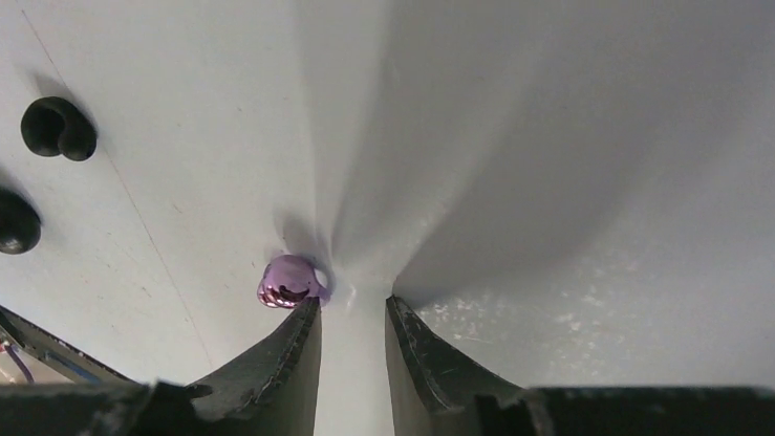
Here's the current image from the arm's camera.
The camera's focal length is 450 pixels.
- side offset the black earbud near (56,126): left 10.8 cm
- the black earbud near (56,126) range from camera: 16.2 cm
